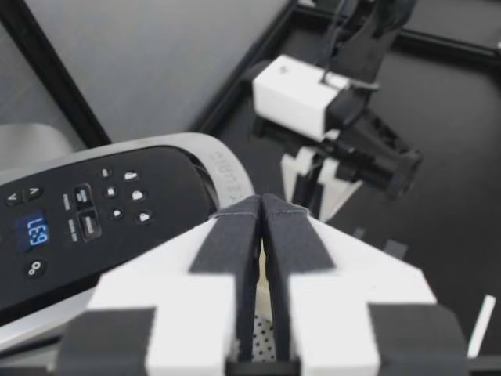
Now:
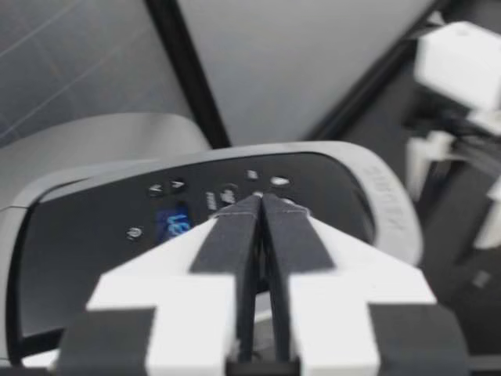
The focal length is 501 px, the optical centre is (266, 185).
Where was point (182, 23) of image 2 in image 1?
[39, 32]
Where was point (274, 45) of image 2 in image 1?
[144, 42]
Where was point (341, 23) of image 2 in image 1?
[212, 12]
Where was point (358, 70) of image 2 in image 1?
[237, 56]
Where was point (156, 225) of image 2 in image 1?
[14, 233]
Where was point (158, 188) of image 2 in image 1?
[14, 196]
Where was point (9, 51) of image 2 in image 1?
out of view
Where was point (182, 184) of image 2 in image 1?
[37, 190]
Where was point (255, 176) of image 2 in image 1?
[107, 174]
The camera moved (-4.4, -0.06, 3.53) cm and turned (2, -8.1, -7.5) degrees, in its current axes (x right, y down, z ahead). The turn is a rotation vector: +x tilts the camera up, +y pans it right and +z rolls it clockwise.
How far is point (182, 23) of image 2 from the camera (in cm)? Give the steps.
Match in image 1: (39, 32)
Lens distortion: small
Corrected for the turn = (39, 32) rotated by (-2, 8.1, 7.5) degrees = (140, 36)
Shift in x = 140 - 182 = -42 px
Pixels from centre = 140 - 266 = -126 px
Depth = (focal length * move right - pixels from centre * move ahead) / shift = (501 * (-4.4) - (-126) * 3.53) / (-42) = (-2204.4 - (-444.78)) / (-42) = -1759.62 / (-42) = 41.9 cm
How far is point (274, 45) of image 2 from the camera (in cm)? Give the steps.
Match in image 1: (144, 42)
Lens distortion: small
Corrected for the turn = (144, 42) rotated by (-2, 8.1, 7.5) degrees = (235, 54)
Shift in x = 235 - 274 = -39 px
Pixels from centre = 235 - 266 = -31 px
Depth = (focal length * move right - pixels from centre * move ahead) / shift = (501 * (-4.4) - (-31) * 3.53) / (-39) = (-2204.4 - (-109.43)) / (-39) = -2094.97 / (-39) = 53.7 cm
